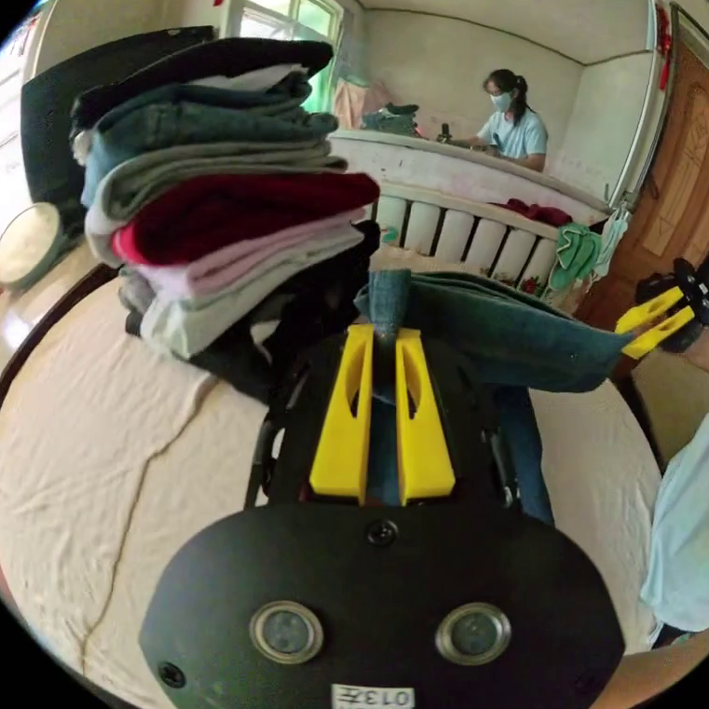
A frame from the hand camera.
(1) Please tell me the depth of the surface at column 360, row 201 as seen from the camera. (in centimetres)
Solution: About 30.0 cm from the camera.
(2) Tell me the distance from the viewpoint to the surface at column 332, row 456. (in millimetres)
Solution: The camera is 71 mm from the surface at column 332, row 456.
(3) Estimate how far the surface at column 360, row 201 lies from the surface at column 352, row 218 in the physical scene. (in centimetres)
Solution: Around 4.1 cm.
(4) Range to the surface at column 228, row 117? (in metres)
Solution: Estimated at 0.174 m.
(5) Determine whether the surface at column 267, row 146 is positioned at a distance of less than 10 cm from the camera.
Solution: no
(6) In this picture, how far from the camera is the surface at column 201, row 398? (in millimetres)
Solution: Close to 316 mm.
